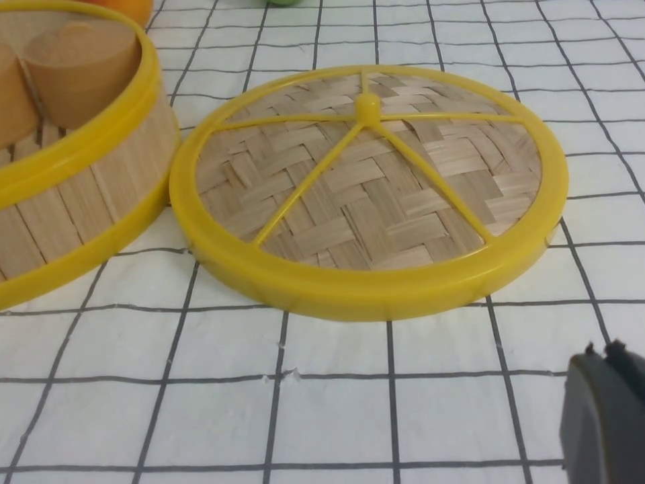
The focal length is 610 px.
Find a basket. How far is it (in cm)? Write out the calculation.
Pixel: (369, 180)
Edge pixels: (171, 193), (566, 193)
Size in the image = 566 - 171 = 395 px
Physical size ~ 21.2 cm
Distance from the camera = focal length * physical size / size in the image = 610 * 21.2 / 395 = 32.7 cm
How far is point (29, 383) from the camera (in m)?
0.269
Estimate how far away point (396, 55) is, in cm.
48.3
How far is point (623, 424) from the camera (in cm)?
8.9
